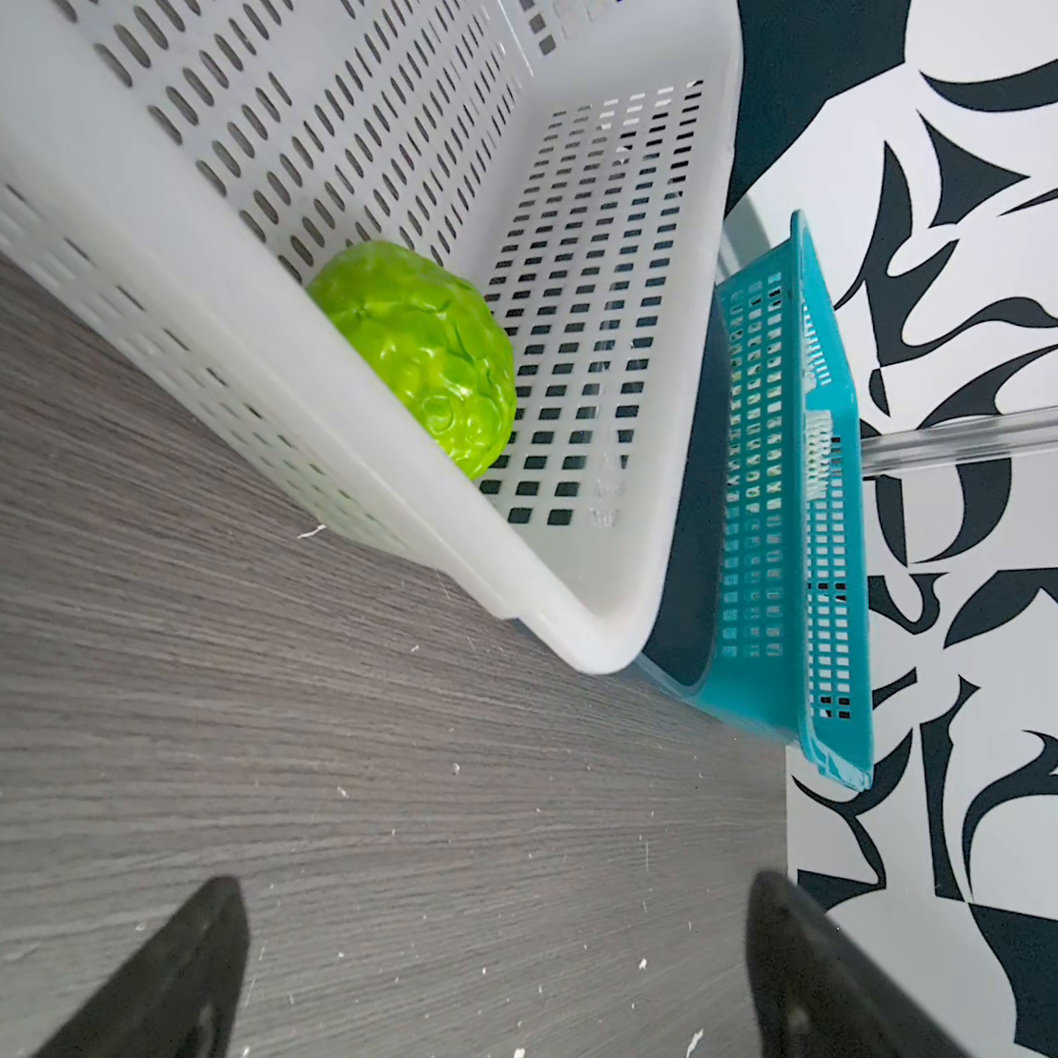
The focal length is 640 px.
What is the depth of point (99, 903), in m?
0.156
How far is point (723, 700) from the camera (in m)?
0.371
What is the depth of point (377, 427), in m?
0.100
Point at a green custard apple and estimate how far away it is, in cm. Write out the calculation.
Pixel: (406, 312)
Edge pixels: (352, 247), (511, 429)
Span in pixels = sqrt((511 - 352)^2 + (429 - 247)^2) = 242 px
True span ≈ 6.5 cm
Distance = focal length * true span / span in pixels = 640 * 6.5 / 242 = 17.2 cm
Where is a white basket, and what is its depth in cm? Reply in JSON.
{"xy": [133, 136], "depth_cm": 7.4}
